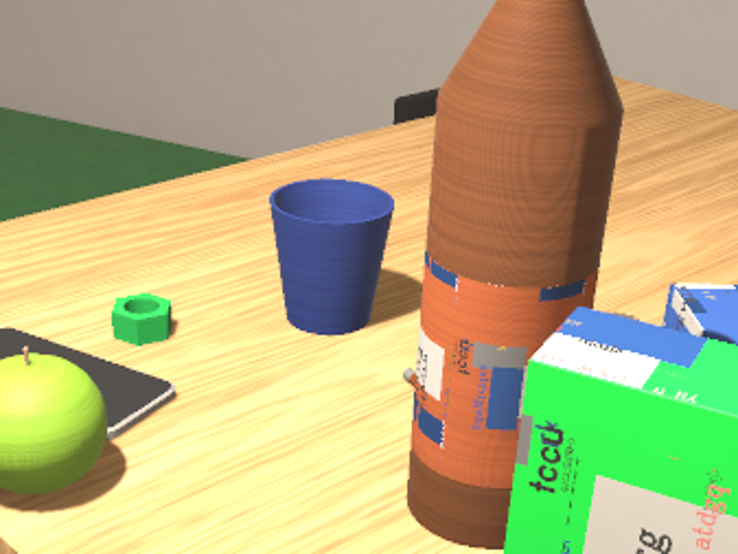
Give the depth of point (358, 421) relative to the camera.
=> 75.4 centimeters
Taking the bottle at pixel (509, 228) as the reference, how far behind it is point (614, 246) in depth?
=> 47.7 centimeters
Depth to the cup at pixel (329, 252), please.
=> 82.4 centimeters
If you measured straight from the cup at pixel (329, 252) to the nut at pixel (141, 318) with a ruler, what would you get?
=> 13.7 centimeters
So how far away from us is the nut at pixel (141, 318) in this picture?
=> 82.6 centimeters
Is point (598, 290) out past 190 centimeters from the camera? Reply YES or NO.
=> NO
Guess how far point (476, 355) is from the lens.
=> 59.4 centimeters
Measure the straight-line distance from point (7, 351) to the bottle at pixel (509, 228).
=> 39.3 centimeters
